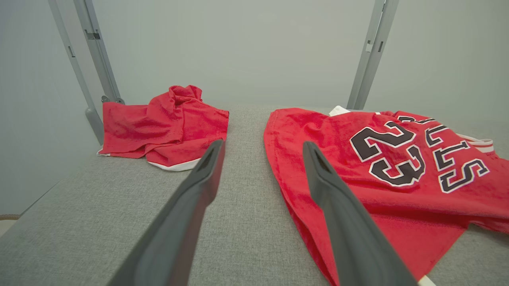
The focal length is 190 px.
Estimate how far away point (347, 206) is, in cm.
7.1
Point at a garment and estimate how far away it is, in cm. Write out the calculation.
Pixel: (167, 130)
Edge pixels: (103, 119), (226, 132)
Size in pixels = √((226 - 103)² + (132 - 119)²) = 124 px
Real size ≈ 21.1 cm
Distance from the camera = focal length · real size / size in pixels = 190 · 21.1 / 124 = 32.3 cm
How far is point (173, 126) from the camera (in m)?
0.31
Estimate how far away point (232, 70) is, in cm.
74.6
